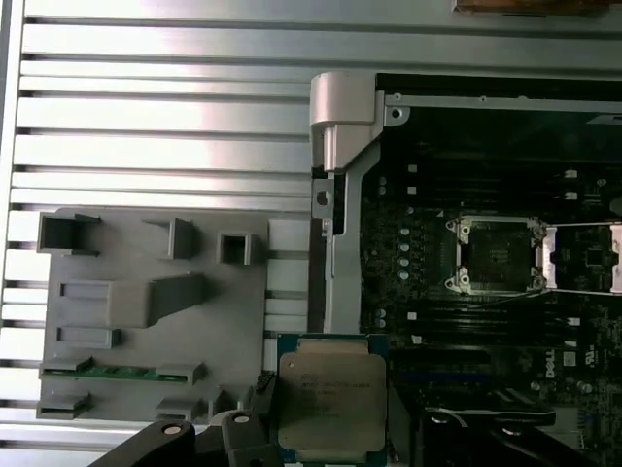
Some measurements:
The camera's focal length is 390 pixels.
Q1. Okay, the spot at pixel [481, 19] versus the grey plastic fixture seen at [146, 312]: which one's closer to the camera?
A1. grey plastic fixture seen at [146, 312]

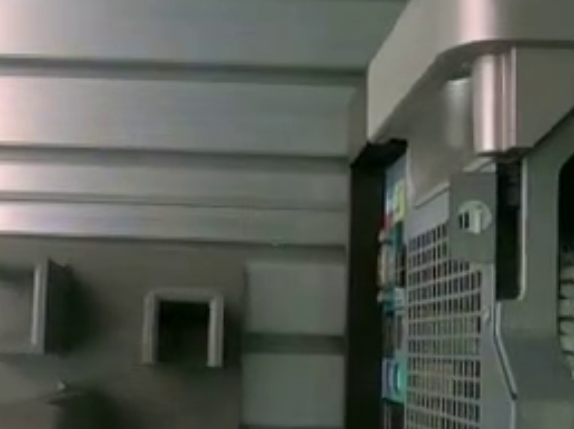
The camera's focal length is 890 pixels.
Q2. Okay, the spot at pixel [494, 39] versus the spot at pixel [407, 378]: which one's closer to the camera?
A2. spot at pixel [494, 39]

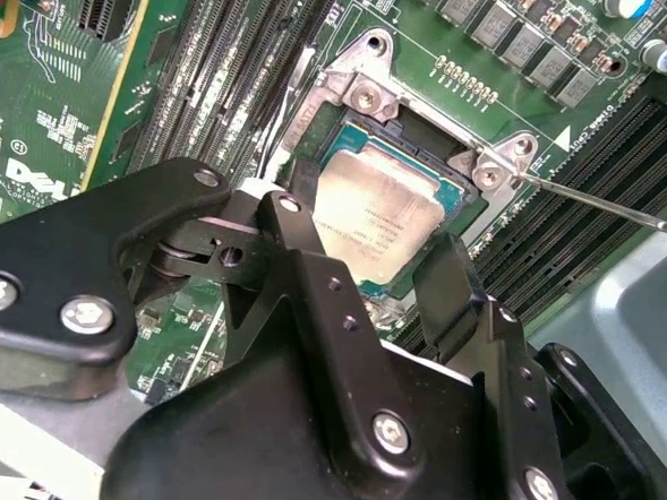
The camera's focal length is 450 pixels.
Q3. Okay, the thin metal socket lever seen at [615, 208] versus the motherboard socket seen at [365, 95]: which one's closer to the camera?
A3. thin metal socket lever

